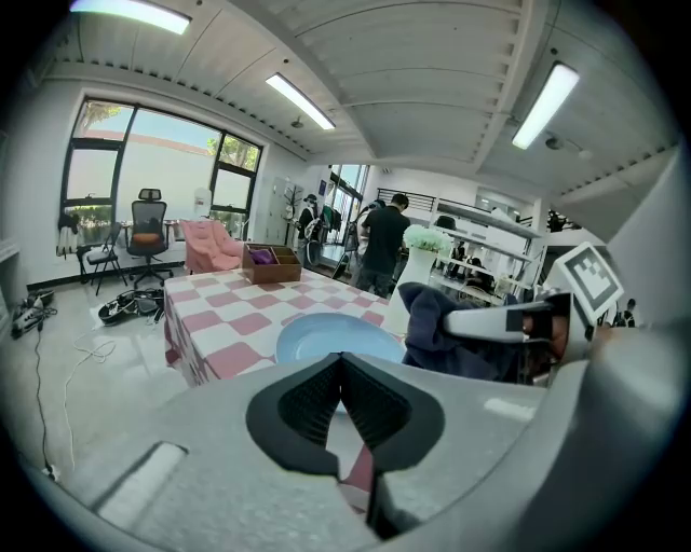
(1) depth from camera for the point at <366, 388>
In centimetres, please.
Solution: Somewhere near 7.7 centimetres.
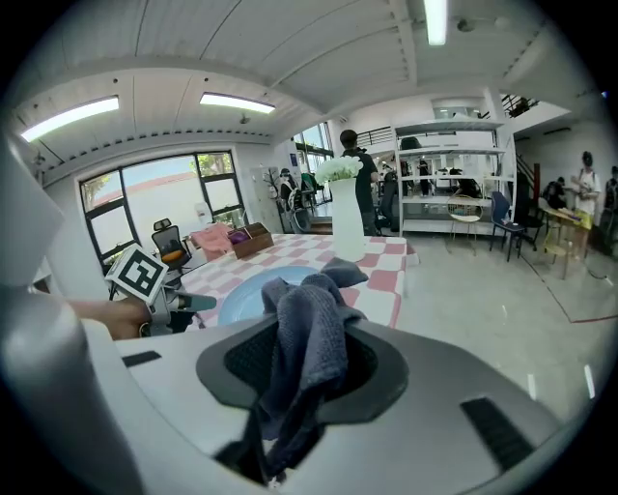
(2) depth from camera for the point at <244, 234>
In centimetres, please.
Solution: Somewhere near 66.6 centimetres.
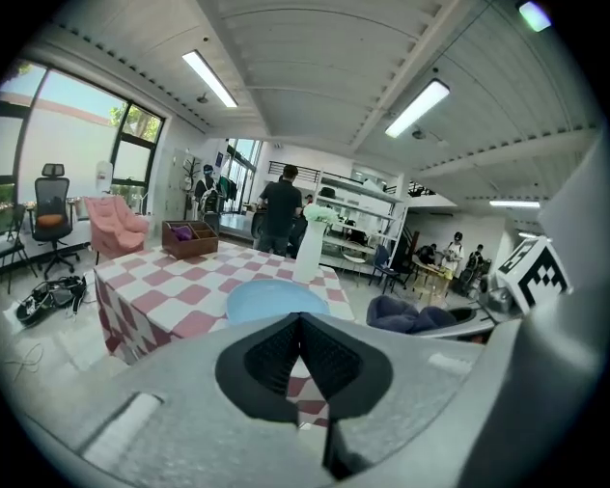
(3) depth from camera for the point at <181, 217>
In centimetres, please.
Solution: Somewhere near 251.0 centimetres.
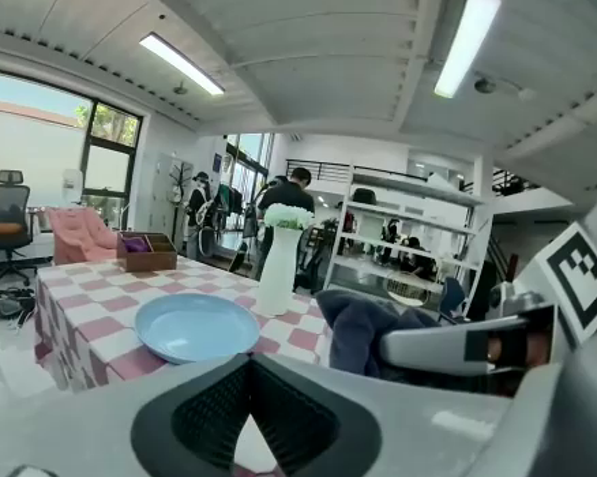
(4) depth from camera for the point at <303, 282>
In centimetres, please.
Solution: Somewhere near 247.8 centimetres.
